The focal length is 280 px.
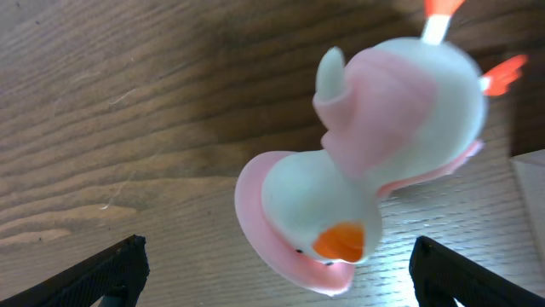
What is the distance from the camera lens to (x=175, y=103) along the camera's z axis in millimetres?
160

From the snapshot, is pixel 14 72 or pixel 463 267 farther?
pixel 14 72

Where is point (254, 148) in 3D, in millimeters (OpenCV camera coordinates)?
(-11, -3, 151)

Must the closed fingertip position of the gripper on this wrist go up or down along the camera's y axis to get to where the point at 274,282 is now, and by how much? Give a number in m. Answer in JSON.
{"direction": "down", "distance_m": 0.039}

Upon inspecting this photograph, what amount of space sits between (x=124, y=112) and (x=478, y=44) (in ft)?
0.620

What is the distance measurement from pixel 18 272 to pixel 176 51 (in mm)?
212

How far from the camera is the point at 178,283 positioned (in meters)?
0.174

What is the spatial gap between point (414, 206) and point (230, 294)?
0.379 feet

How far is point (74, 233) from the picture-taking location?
0.191 metres

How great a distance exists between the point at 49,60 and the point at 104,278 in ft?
0.565

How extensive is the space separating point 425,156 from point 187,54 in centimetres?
13.0

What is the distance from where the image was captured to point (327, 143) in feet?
0.326

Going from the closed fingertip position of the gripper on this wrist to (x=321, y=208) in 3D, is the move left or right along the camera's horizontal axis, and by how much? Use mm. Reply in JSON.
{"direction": "right", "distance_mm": 17}

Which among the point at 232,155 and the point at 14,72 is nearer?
the point at 232,155

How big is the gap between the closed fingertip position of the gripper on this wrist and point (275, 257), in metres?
0.010

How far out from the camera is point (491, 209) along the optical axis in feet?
0.411

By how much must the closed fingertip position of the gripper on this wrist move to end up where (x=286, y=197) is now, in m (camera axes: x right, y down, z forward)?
(0.005, -0.018, 0.002)

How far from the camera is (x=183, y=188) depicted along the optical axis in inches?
6.49

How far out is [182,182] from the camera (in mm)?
164

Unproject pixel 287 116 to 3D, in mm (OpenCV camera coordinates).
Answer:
(7, -20, 144)

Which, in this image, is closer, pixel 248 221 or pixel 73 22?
pixel 248 221

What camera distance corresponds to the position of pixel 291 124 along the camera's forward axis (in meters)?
0.144

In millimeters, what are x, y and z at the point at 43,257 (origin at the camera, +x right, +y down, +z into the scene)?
(-171, 76, 202)

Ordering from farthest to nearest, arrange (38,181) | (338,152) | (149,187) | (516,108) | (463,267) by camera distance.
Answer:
(38,181) → (149,187) → (516,108) → (338,152) → (463,267)

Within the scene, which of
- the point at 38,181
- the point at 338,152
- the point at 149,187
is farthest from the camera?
the point at 38,181

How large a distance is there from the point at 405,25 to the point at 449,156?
70 mm

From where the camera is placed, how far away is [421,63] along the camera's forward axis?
0.281ft
